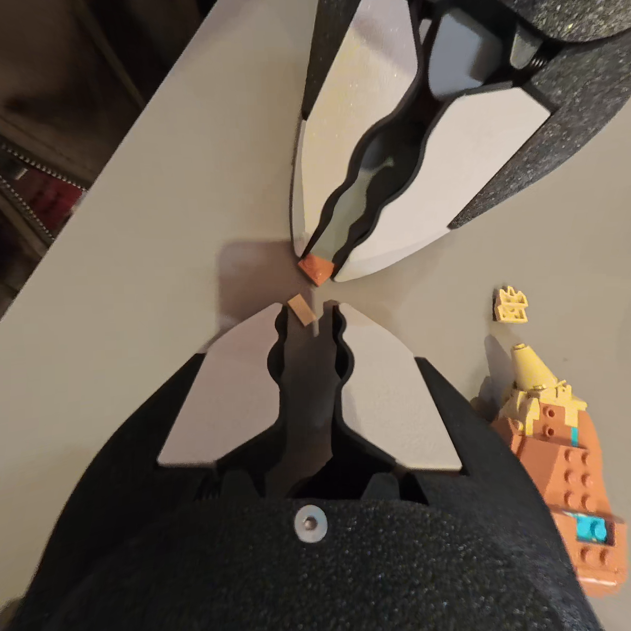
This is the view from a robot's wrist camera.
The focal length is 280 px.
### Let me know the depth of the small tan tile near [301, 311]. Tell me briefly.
I'd say 148 millimetres.

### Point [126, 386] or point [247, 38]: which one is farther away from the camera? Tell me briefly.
That's point [247, 38].

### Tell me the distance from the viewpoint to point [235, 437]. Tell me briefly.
67 millimetres, roughly.

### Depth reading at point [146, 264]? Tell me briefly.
I'd estimate 142 millimetres.

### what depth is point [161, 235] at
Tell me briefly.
Depth: 145 millimetres.

